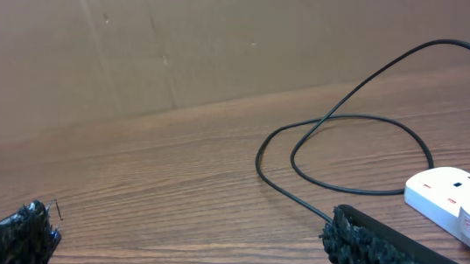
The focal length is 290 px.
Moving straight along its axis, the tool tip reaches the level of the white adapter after 15 centimeters.
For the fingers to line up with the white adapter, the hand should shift 24 centimeters to the right.
